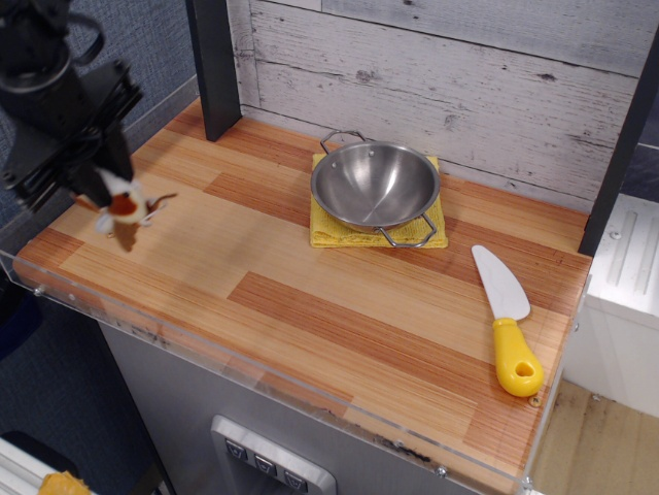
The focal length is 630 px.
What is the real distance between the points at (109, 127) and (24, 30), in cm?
8.9
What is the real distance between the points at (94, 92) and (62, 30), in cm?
6.1
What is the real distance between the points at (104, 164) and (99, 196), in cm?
3.2
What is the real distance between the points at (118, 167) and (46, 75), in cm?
9.7
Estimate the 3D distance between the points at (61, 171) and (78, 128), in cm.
2.9
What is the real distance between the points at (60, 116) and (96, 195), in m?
0.063
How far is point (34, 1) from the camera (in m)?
0.276
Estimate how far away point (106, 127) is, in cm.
36.9
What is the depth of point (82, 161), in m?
0.362
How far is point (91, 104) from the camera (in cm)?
35.1
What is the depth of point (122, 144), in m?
0.385
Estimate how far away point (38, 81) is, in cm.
30.7
